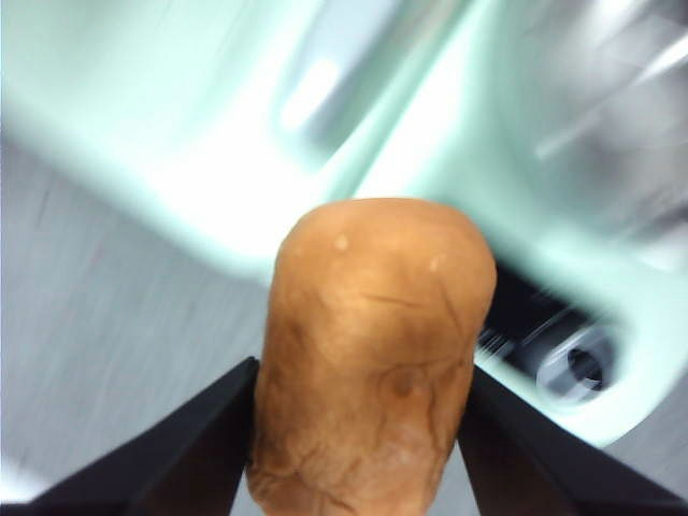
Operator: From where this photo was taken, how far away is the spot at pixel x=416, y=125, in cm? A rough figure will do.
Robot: Approx. 23cm
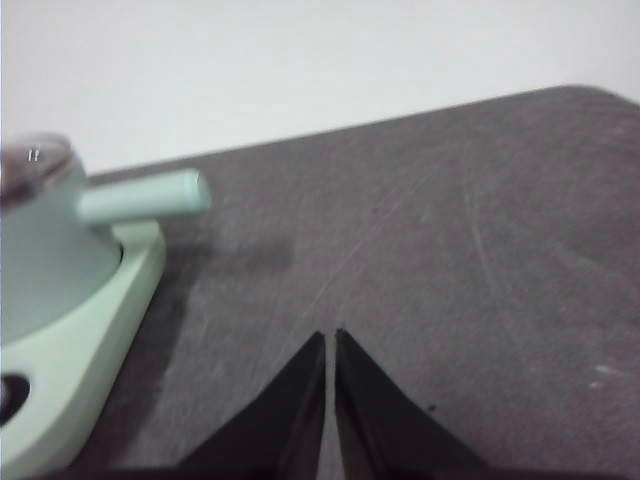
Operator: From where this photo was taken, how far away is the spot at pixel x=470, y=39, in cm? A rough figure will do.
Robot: Approx. 66cm
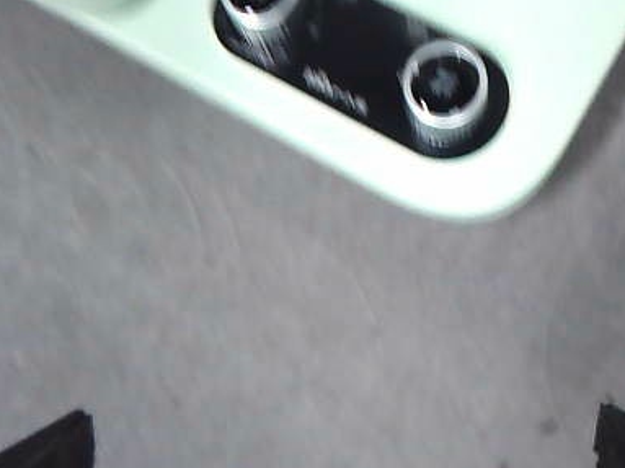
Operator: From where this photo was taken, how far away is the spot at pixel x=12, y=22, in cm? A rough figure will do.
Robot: Approx. 40cm
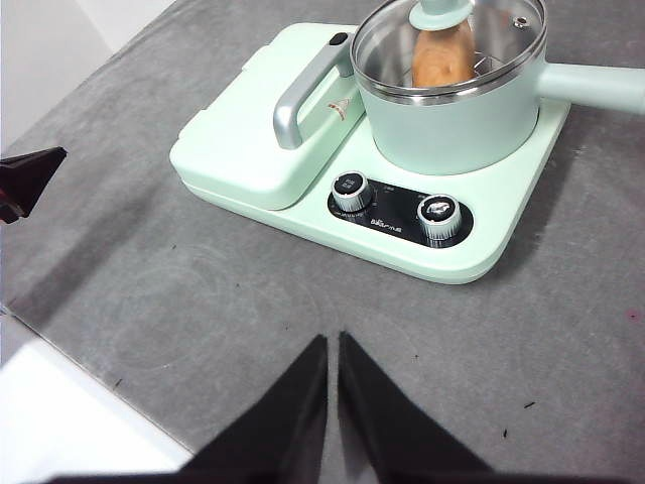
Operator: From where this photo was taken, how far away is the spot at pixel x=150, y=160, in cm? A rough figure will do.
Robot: Approx. 64cm
